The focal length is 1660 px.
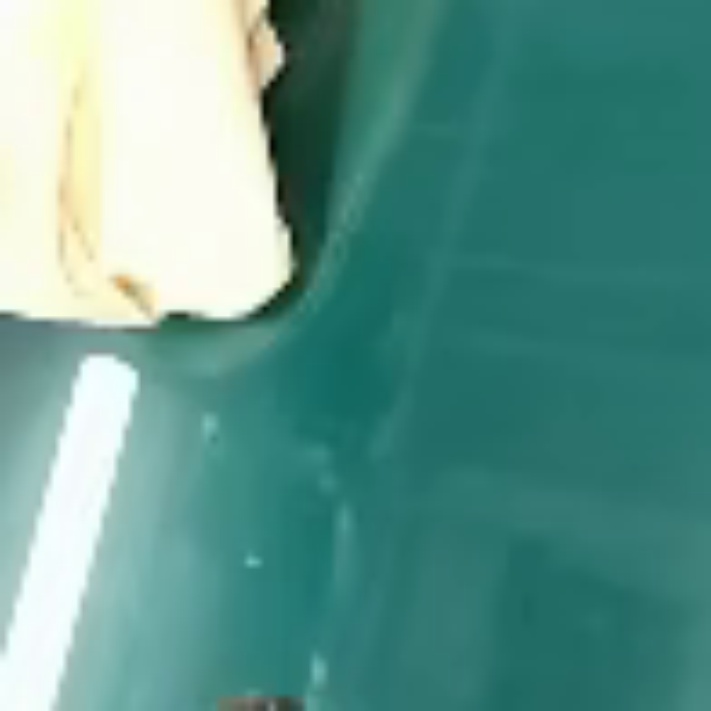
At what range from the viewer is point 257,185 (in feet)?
1.814

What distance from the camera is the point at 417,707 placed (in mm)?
513

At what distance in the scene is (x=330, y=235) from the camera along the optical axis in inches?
23.03

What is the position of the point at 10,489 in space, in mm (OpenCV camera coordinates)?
(-139, 54, 663)

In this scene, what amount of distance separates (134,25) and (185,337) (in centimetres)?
12.3

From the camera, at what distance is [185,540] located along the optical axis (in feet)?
1.950

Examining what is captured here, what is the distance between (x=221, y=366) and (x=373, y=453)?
0.081m

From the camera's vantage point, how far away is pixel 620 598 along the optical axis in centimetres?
47.9

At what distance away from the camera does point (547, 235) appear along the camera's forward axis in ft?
1.728

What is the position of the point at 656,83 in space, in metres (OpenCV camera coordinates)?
(0.088, -0.080, 0.516)

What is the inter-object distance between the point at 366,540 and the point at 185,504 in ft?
0.284

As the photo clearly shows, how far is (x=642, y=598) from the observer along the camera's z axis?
1.558ft

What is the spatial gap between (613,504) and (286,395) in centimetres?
13.7

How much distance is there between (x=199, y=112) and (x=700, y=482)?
0.199 m

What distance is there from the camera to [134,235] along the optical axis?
571 mm

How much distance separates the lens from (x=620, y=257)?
0.509 metres

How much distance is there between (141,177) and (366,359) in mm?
97

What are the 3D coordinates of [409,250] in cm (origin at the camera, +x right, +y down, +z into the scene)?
(1.8, -3.5, 56.1)
